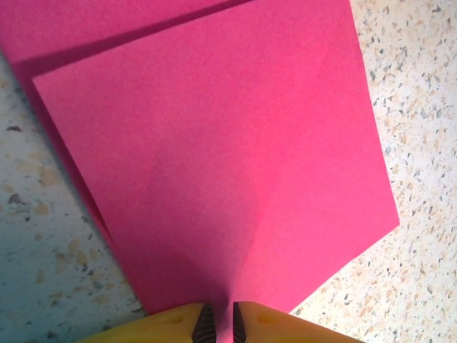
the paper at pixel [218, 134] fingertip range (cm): 5
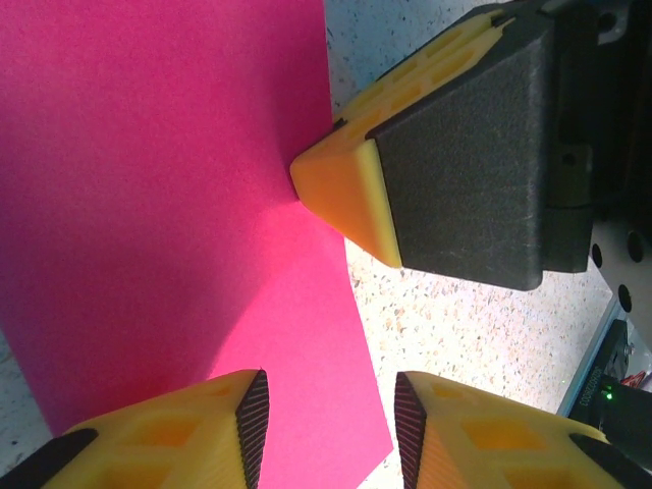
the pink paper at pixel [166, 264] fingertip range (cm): 5
